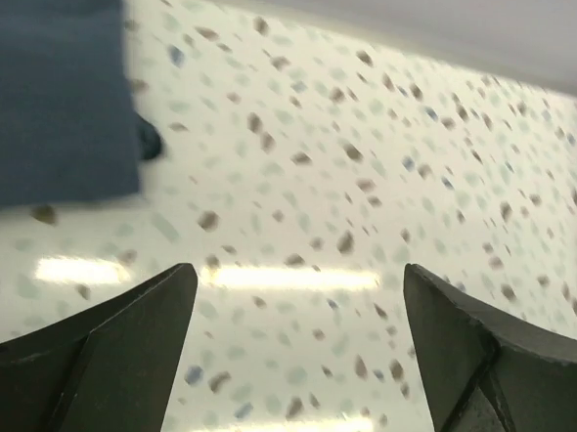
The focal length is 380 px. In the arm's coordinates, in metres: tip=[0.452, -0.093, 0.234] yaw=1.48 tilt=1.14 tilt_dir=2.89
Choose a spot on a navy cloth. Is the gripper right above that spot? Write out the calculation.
Navy cloth: pixel (68, 118)
Where the gripper would land: (231, 296)
Offset right in the image ≈ -0.138 m
Offset up in the image ≈ 0.131 m
Image right, in the arm's axes = (cos(yaw), sin(yaw)) = (cos(1.48), sin(1.48)) = (0.091, 0.996)
Image up, in the arm's axes = (-sin(yaw), cos(yaw)) = (-0.996, 0.091)
Move = offset right · image right + offset up · image up = -0.138 · (0.091, 0.996) + 0.131 · (-0.996, 0.091) = (-0.143, -0.126) m
New position = tip + move = (0.452, -0.093) + (-0.143, -0.126) = (0.309, -0.219) m
Distance to move = √((-0.143)² + (-0.126)²) = 0.191 m
Lined up (within 0.02 m)? 0.191 ≥ 0.02, so no
